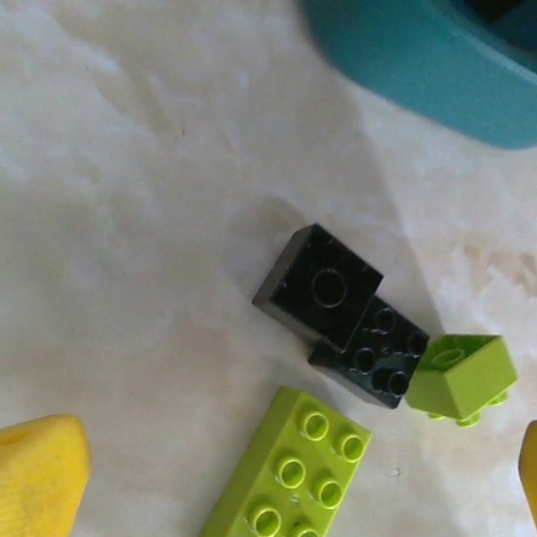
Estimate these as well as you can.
In which direction, right or left, would the small lime brick seen at column 463, row 376 travel across the frame if it were brought toward the middle?
left
If this image were a map with north pointing up, which of the long lime brick seen at column 286, row 489 or the small lime brick seen at column 463, row 376 would lie further north?
the small lime brick
If things can only be pushed rightward in the camera's view, which of the long lime brick seen at column 286, row 489 or the small lime brick seen at column 463, row 376 should be pushed to widen the gap between them?
the small lime brick
